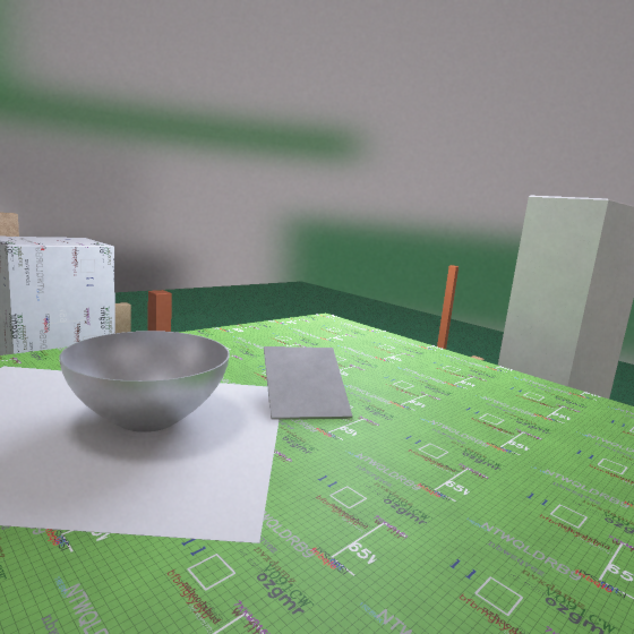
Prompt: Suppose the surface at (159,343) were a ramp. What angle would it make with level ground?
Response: 74 deg

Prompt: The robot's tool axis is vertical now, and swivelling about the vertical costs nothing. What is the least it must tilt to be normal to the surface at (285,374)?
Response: 23 deg

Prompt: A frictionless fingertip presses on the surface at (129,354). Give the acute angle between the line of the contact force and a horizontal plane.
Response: 26 deg

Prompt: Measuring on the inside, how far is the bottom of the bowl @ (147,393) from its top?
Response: 10.3cm

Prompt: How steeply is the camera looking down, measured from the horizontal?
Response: 13 deg

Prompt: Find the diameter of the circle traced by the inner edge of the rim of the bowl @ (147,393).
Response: 23.6cm

